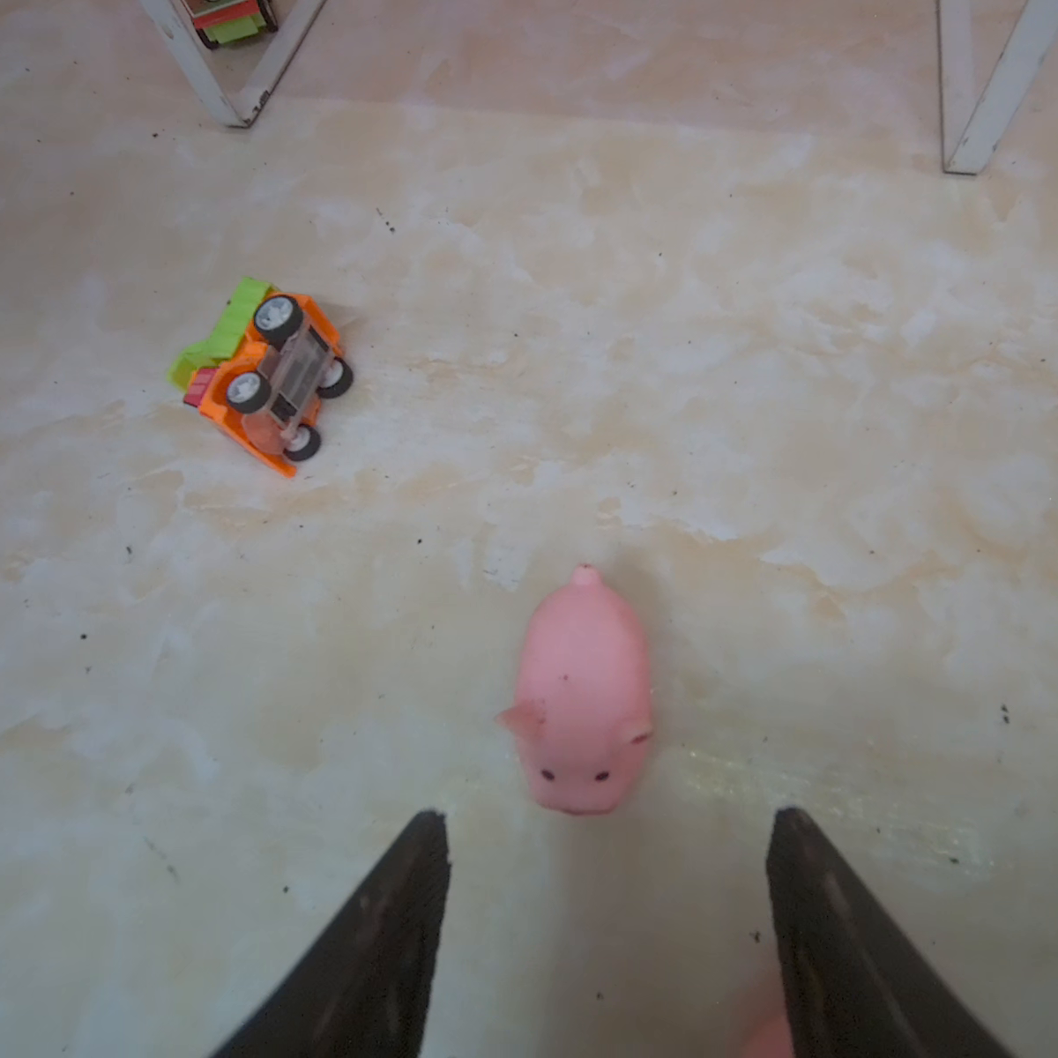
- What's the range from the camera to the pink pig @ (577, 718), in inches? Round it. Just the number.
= 5
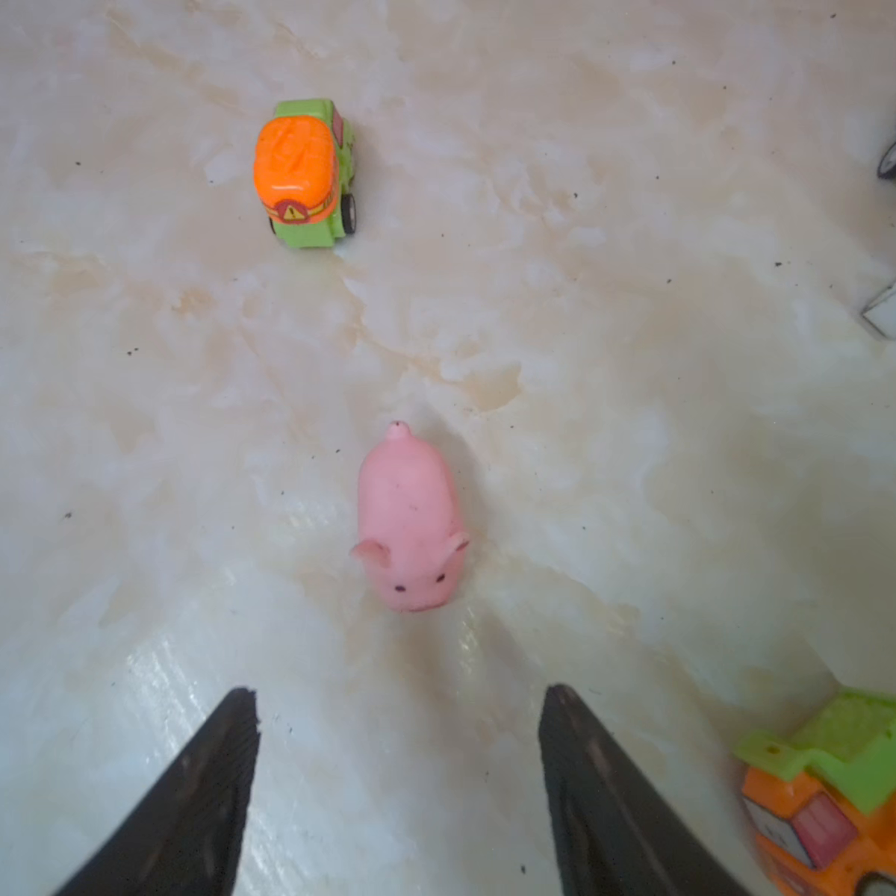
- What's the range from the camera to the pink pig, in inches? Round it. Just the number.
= 5
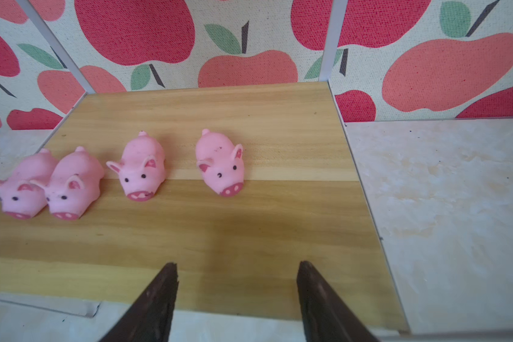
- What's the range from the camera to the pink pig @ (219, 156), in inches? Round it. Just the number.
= 5
